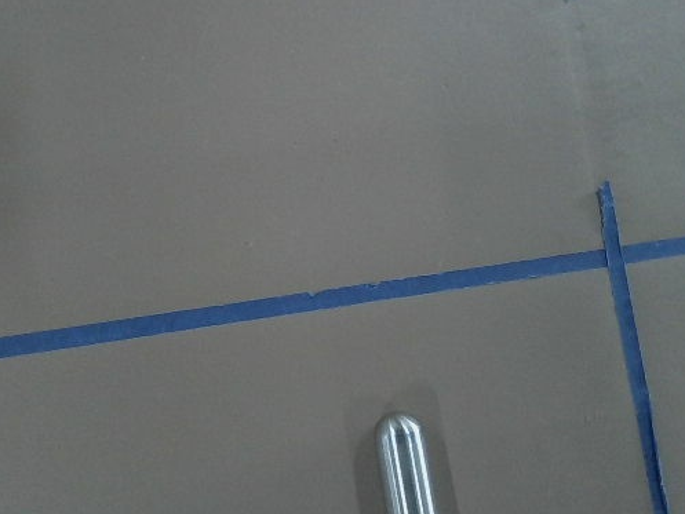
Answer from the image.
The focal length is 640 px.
distance point (501, 473) and point (124, 460)
Measure in cm. Just the number.
18.7
Point (72, 339) from point (408, 170), distance (cm)? Just the number.
18.8
What's the range from the camera to point (408, 170) (cm)? Just the number.
33.8
